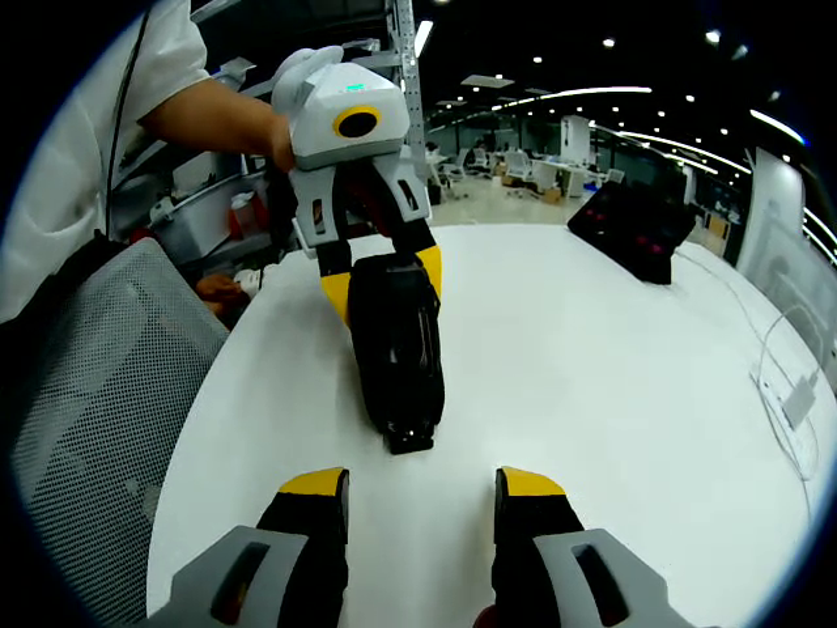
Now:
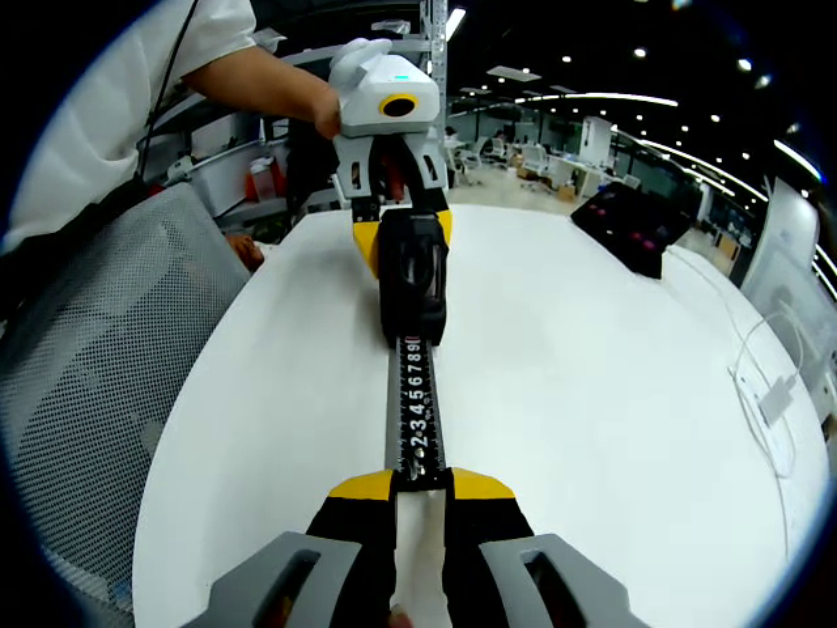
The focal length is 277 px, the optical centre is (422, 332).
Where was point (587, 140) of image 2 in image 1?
[567, 139]
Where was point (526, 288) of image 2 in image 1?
[532, 320]
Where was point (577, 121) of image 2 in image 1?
[554, 121]
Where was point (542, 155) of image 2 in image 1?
[524, 160]
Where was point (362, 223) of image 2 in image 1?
[331, 276]
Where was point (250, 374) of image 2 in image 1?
[234, 455]
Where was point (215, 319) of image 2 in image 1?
[198, 380]
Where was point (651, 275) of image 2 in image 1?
[661, 281]
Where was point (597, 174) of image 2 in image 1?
[580, 173]
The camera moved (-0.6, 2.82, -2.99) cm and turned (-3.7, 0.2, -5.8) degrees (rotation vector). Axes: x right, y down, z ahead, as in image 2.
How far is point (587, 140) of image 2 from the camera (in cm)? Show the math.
In image 1: (567, 139)
Lens distortion: too large to triangulate
Depth ≈ 340.2 cm
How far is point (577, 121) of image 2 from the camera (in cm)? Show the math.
In image 1: (554, 121)
Lens distortion: too large to triangulate
Depth ≈ 350.9 cm
